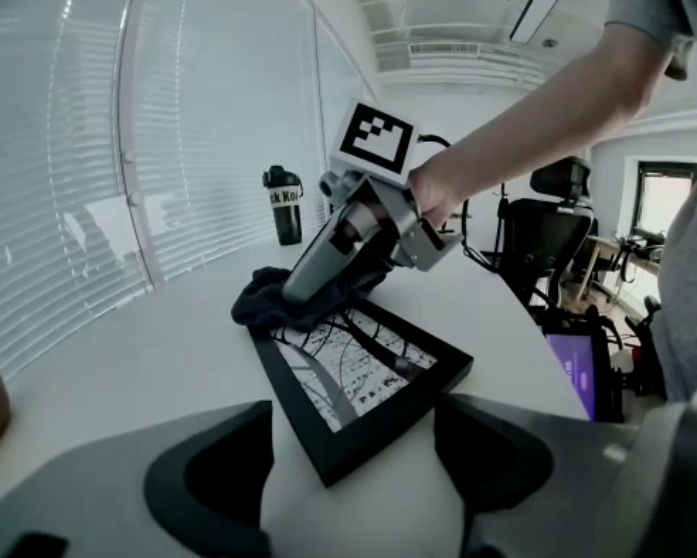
<question>Looking at this photo, what's the depth of the point at column 269, row 323?
(A) 7.6 inches (B) 19.3 inches (C) 12.1 inches (D) 30.7 inches</question>
<answer>A</answer>
<question>Using depth, how far is the point at column 218, row 167 from the cloth at column 262, row 300?
(A) 4.2 inches (B) 13.6 inches (C) 7.6 inches (D) 24.3 inches</question>
<answer>D</answer>
<question>camera to the cloth at column 262, row 300 distance pls
(A) 7.4 inches (B) 4.0 inches</question>
<answer>A</answer>
<question>Estimate how far the point at column 360, row 371 lies from the point at column 414, row 407 in the physical scene.
(A) 3.8 inches (B) 1.8 inches</question>
<answer>B</answer>
<question>I'd like the distance from the camera to the point at column 360, row 371.
(A) 9.2 inches (B) 5.5 inches</question>
<answer>B</answer>
<question>Say the depth of the point at column 276, row 228.
(A) 12.0 inches (B) 23.8 inches (C) 47.5 inches (D) 6.0 inches</question>
<answer>B</answer>
<question>For the point at column 218, row 167 and the point at column 227, row 417, how much farther from the camera is the first?
(A) 19.5 inches (B) 36.9 inches (C) 10.4 inches (D) 69.6 inches</question>
<answer>A</answer>
<question>How far back from the lens is the point at column 387, row 405?
(A) 3.0 inches (B) 4.4 inches</question>
<answer>B</answer>
